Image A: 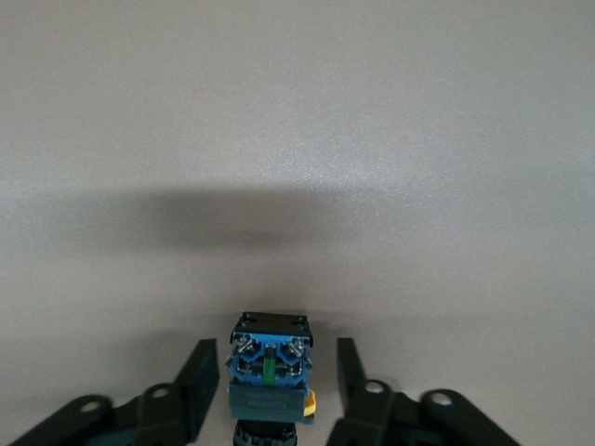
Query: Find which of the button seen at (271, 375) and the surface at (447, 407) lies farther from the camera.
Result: The button seen at (271, 375).
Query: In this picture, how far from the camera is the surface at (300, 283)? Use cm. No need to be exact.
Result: Approx. 18 cm.
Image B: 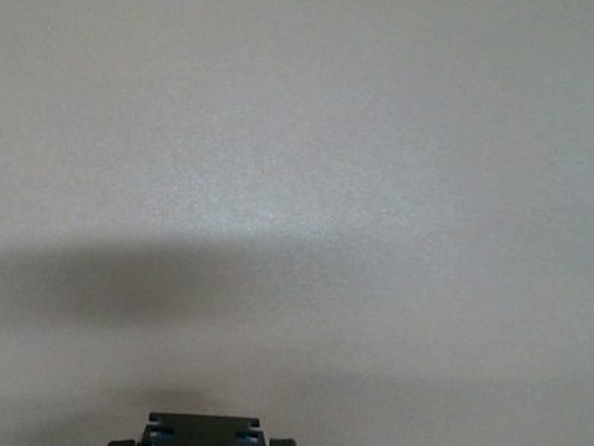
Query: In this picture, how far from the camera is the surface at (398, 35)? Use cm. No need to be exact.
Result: Approx. 23 cm.
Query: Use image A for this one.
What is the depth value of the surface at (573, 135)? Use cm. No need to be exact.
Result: Approx. 18 cm.
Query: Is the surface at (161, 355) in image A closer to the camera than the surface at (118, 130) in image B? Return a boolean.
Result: True
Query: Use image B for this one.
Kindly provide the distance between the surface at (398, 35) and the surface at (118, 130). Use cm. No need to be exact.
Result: Approx. 11 cm.
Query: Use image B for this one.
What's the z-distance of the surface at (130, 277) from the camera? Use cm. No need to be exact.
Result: Approx. 21 cm.
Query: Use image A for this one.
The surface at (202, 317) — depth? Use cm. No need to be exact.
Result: Approx. 18 cm.
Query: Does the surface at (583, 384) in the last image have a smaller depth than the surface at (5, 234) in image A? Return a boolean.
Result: False
